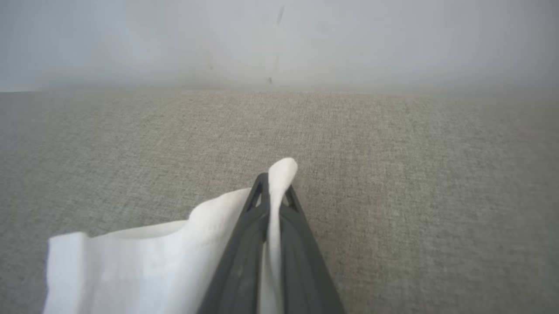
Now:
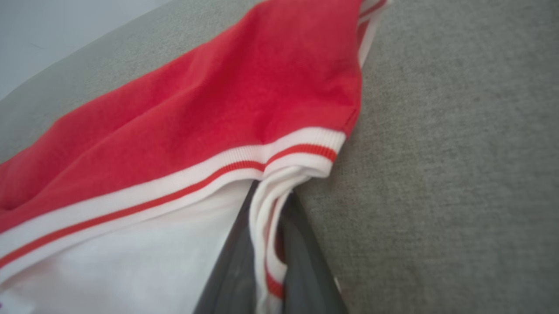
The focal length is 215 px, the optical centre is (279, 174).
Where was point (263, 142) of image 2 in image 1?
out of view
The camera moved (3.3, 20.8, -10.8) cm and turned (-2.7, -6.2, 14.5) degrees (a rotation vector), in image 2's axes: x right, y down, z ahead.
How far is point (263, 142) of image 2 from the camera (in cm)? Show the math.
Match in image 1: out of view, so can't triangulate
Depth ≈ 9.2 cm
